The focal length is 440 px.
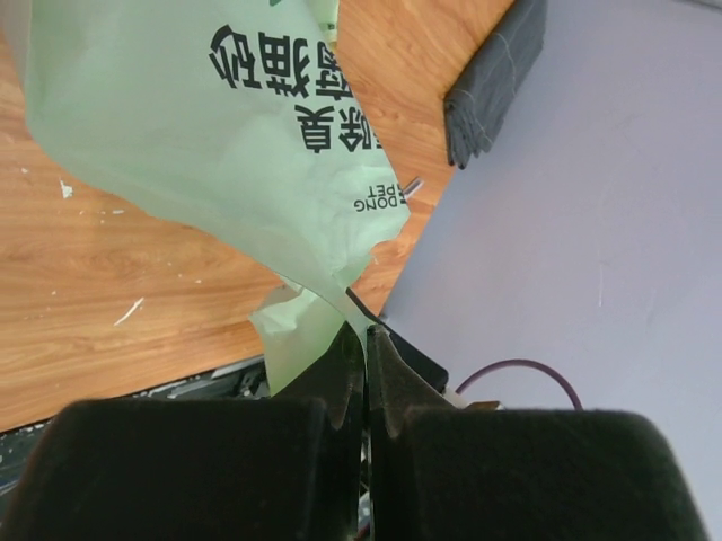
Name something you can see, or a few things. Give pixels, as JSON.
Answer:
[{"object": "bag", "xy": [192, 169]}]

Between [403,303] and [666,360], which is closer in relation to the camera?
[666,360]

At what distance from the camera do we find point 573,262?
763 mm

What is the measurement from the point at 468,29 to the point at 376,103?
0.188 metres

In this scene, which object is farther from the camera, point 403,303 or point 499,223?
point 403,303

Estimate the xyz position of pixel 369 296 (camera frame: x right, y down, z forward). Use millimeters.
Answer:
(3, 42, 822)

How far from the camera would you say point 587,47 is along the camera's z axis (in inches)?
28.83

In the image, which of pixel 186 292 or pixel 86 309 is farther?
pixel 186 292

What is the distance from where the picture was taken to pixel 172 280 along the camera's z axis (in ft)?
1.387

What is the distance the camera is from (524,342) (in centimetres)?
81.4

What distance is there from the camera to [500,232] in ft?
2.694

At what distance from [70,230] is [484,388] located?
29.32 inches

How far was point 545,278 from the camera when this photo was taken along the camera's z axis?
78.8 cm

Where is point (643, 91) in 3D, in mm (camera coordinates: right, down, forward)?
(440, -292, 695)

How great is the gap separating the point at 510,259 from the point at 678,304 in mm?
271

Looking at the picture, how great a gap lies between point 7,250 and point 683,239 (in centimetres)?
83.3

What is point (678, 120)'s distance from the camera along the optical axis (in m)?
0.674

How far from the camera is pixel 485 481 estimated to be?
31 millimetres
